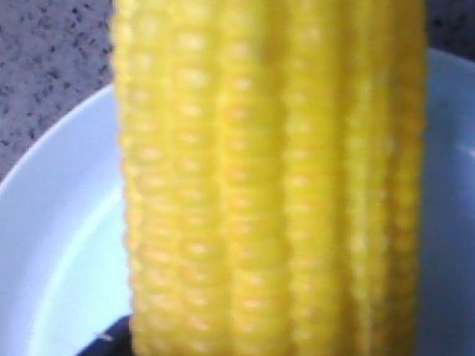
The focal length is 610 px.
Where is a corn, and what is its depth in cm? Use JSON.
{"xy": [269, 22], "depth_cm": 8.4}
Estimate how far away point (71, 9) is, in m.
0.164
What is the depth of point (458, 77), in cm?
12.2
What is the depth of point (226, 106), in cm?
8.5
